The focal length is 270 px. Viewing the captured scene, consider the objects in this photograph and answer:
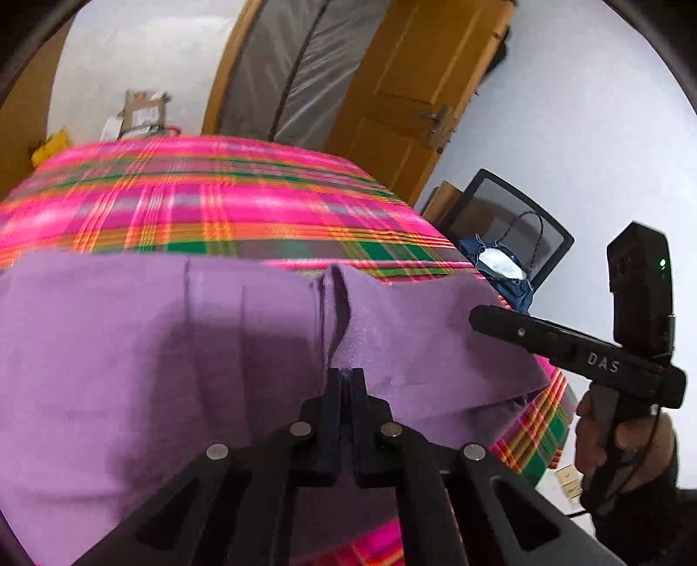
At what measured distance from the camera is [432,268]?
326 mm

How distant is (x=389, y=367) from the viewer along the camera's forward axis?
160mm

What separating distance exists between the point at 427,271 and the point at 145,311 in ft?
0.96

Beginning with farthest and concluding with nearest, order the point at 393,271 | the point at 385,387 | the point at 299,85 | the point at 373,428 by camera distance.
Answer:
the point at 299,85, the point at 393,271, the point at 385,387, the point at 373,428

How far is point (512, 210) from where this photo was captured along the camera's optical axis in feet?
2.42

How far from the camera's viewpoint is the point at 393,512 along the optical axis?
0.10 metres

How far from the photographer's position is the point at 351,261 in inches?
10.38

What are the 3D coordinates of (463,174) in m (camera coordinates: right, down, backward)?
(0.522, -0.583, -0.997)

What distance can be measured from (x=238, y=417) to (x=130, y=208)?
251 mm

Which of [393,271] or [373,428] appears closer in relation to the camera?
[373,428]

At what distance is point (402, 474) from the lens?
0.195 ft

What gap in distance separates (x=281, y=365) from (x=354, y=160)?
1.40 metres

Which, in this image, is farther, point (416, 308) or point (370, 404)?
point (416, 308)

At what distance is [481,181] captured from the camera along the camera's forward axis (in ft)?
2.62

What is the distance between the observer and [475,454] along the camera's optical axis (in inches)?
2.39

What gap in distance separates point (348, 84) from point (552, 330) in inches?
74.26

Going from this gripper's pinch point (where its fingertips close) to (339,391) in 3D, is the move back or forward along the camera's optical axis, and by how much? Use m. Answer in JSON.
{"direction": "back", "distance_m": 0.027}

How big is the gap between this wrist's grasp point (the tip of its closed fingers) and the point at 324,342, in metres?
0.03

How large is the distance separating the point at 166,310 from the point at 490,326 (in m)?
0.19

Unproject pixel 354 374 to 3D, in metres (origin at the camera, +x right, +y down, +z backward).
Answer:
(0.004, 0.030, -0.115)

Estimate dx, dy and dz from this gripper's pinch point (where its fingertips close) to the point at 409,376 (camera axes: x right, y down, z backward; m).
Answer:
(0.041, 0.010, -0.033)

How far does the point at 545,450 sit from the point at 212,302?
0.29 metres

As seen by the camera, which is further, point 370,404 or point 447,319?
point 447,319

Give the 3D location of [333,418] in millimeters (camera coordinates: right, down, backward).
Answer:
(-4, 38, -85)

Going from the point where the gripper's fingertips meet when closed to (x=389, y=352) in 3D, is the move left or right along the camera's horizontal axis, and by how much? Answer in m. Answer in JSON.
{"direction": "right", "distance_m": 0.028}

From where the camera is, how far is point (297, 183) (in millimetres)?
380

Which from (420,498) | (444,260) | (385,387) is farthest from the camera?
(444,260)
